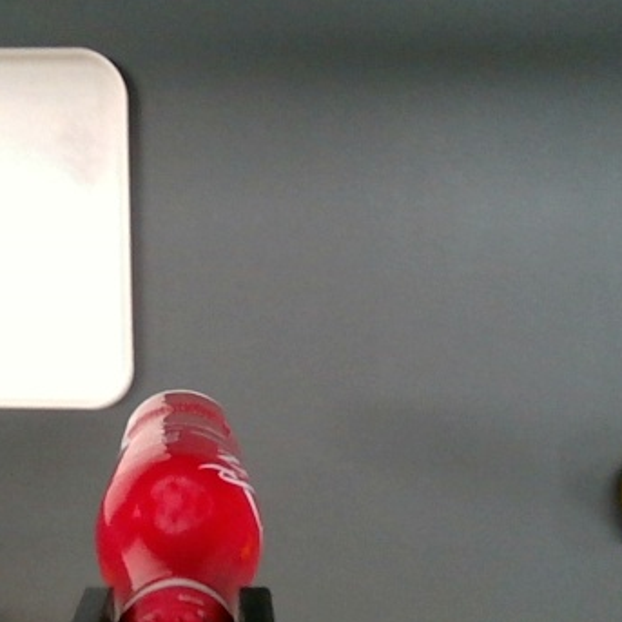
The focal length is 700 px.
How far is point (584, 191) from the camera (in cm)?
52.1
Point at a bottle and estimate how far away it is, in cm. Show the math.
Location: (178, 526)
Opposite edges: (100, 564), (256, 564)
Size in pixels = 256 - 100 = 156 px
Real size: about 4.3 cm
Distance from the camera = focal length * real size / size in pixels = 700 * 4.3 / 156 = 19.3 cm
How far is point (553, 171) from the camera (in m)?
0.52
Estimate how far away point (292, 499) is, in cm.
57.9
